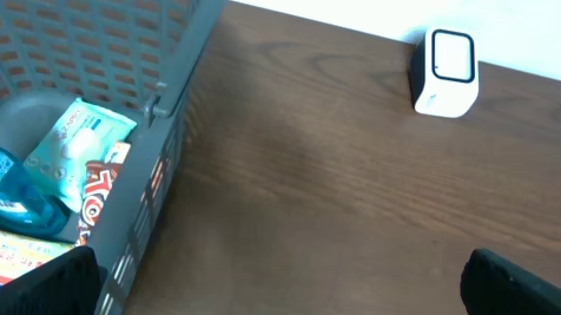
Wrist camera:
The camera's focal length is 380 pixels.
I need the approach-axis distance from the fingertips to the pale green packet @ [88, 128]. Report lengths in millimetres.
333 millimetres.

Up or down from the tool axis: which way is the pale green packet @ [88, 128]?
Down.

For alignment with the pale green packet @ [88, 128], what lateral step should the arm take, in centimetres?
22.3 centimetres left.

